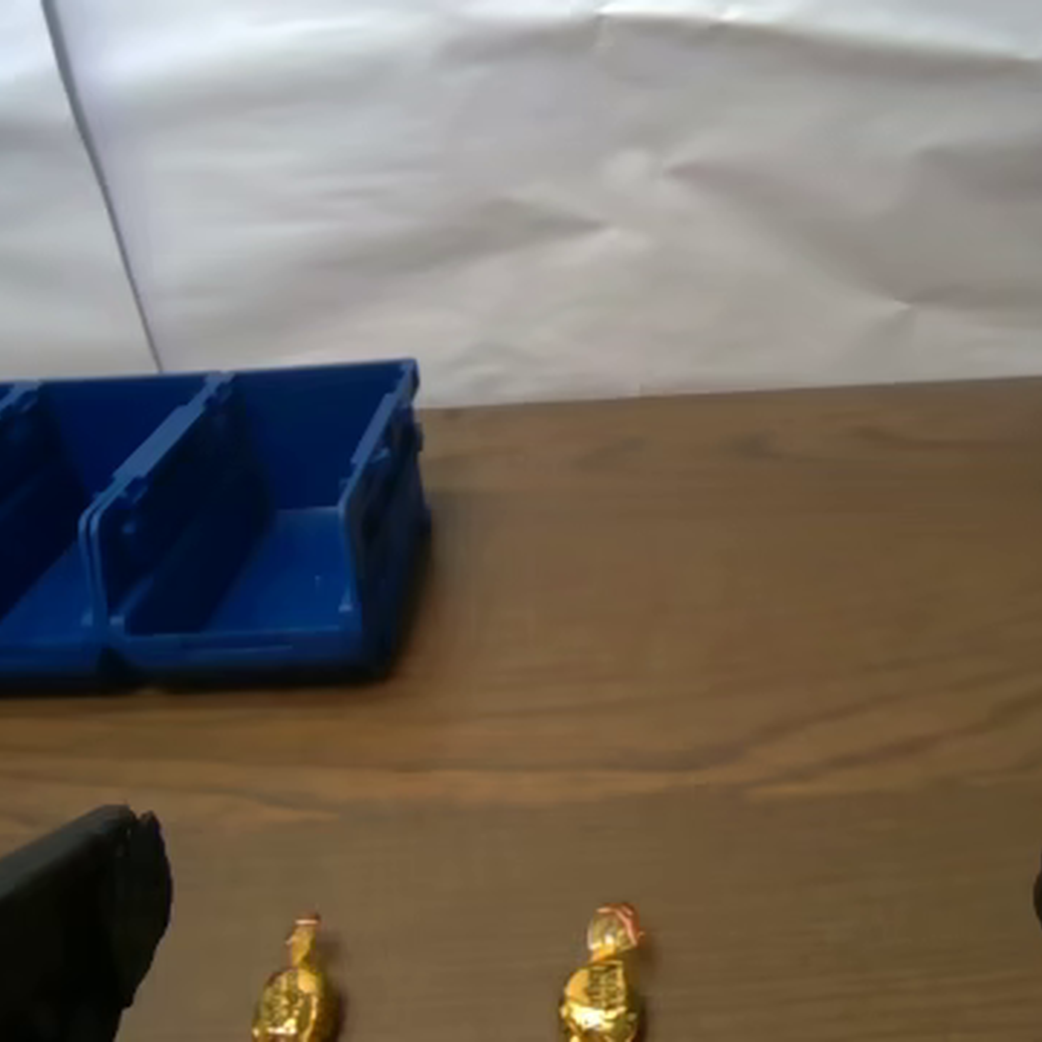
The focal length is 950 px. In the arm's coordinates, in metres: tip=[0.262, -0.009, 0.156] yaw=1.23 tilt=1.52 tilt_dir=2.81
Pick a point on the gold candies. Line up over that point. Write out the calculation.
Gold candies: pixel (600, 979)
Spot straight below the gripper: below the picture
Error right in the picture ~ -0.014 m
Error up in the picture ~ 0.085 m
Picture right, in the arm's axes = (cos(yaw), sin(yaw)) = (cos(1.23), sin(1.23)) = (0.334, 0.942)
Picture up, in the arm's axes = (-sin(yaw), cos(yaw)) = (-0.942, 0.334)
Move = error right * picture right + error up * picture up = -0.014 * (0.334, 0.942) + 0.085 * (-0.942, 0.334) = (-0.085, 0.015) m
Goal = tip + move = (0.262, -0.009) + (-0.085, 0.015) = (0.177, 0.006) m
Distance to move = sqrt((-0.085)**2 + 0.015**2) = 0.086 m
Already lined up (within 0.02 m)? 0.086 >= 0.02, so no
